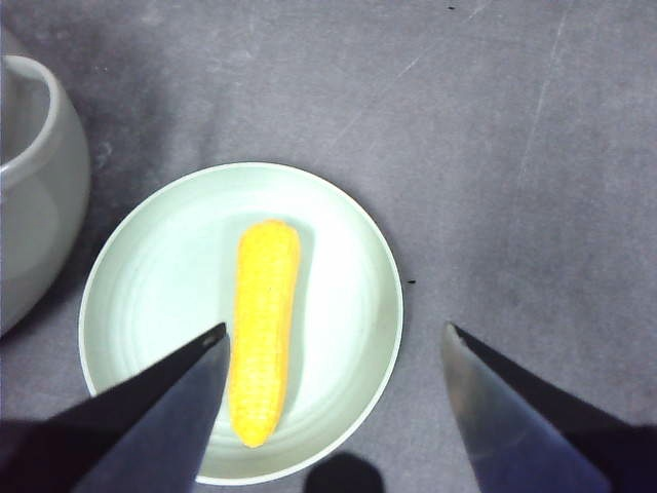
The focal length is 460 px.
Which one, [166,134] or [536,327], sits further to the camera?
[166,134]

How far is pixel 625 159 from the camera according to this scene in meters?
0.354

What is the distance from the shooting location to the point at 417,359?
1.006ft

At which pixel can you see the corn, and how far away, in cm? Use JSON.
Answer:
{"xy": [265, 329], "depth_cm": 27.2}

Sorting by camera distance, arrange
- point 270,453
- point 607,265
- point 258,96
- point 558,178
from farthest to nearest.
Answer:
point 258,96, point 558,178, point 607,265, point 270,453

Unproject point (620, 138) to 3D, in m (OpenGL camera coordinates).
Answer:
(0.220, 0.083, -0.360)

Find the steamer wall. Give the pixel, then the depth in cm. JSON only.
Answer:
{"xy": [31, 205], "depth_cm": 25.4}

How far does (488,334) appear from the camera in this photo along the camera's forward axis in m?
0.311

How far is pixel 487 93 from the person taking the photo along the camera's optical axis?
0.373m

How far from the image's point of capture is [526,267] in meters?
0.326

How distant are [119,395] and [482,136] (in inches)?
13.11

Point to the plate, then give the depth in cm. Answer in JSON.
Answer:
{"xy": [155, 289], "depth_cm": 31.4}

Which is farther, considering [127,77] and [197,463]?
[127,77]

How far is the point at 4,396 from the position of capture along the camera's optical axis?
0.970 ft

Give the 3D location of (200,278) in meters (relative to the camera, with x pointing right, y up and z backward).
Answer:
(-0.093, -0.023, -0.317)

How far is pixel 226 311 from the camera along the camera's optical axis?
0.311 m

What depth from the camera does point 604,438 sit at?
6.8cm

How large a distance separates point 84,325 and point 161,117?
0.169 meters

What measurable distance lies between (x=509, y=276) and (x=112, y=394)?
0.287 metres

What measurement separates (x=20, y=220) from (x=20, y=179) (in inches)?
1.58
